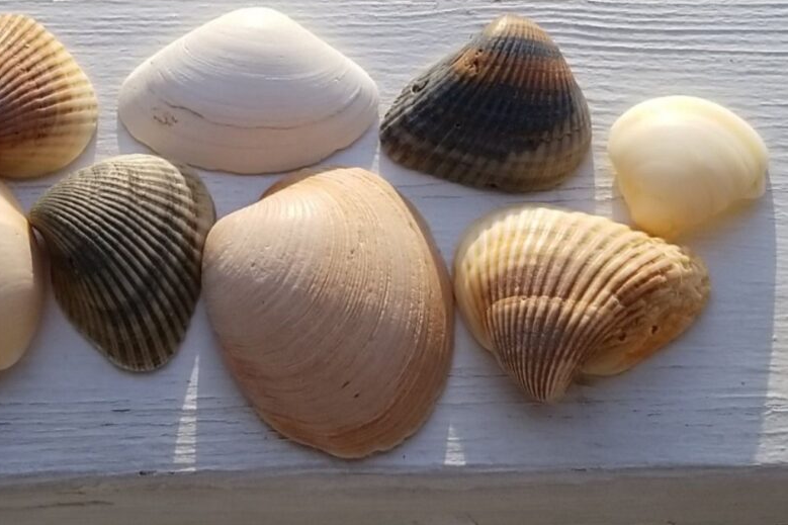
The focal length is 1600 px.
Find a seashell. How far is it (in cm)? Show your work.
Pixel: (332, 310)
Opposite edges: (284, 179), (382, 448)
Apparent size = sqrt((382 - 284)^2 + (448 - 179)^2) = 286 px
True size: about 8.0 cm
Distance = focal length * true size / apparent size = 1600 * 8.0 / 286 = 44.8 cm
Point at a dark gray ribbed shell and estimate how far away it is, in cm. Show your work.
Pixel: (127, 253)
Opposite edges: (118, 156), (138, 369)
Apparent size = sqrt((138 - 118)^2 + (369 - 156)^2) = 214 px
True size: about 6.1 cm
Distance = focal length * true size / apparent size = 1600 * 6.1 / 214 = 45.6 cm
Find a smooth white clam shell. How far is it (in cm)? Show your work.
Pixel: (247, 95)
Opposite edges: (118, 97), (377, 93)
Apparent size = sqrt((377 - 118)^2 + (97 - 93)^2) = 259 px
True size: about 7.7 cm
Distance = focal length * true size / apparent size = 1600 * 7.7 / 259 = 47.6 cm
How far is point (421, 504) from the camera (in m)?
0.46
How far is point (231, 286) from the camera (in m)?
0.45
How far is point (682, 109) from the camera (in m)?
0.47
